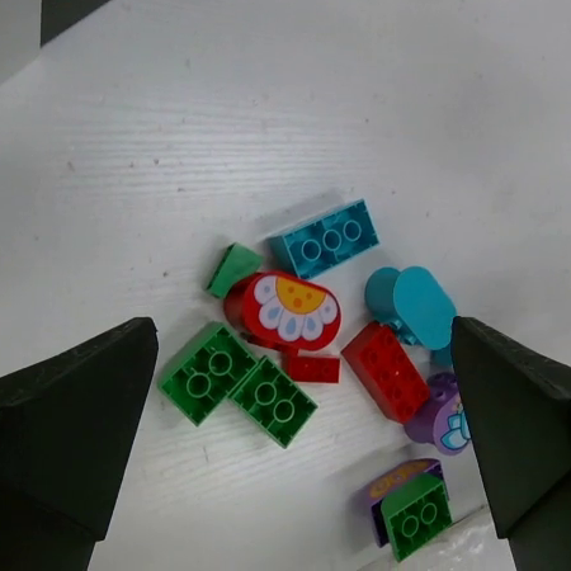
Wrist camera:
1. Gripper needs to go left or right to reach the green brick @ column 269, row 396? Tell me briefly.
Left, no doubt.
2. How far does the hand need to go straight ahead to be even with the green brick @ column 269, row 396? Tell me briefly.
Around 44 millimetres forward.
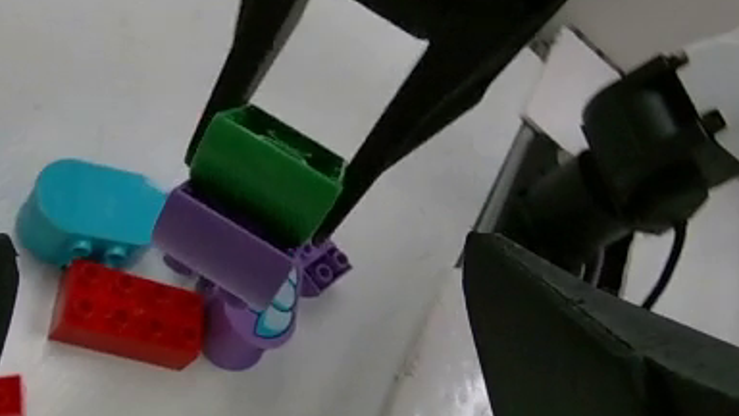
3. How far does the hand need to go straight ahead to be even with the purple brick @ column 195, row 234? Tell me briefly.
Around 17 millimetres forward.
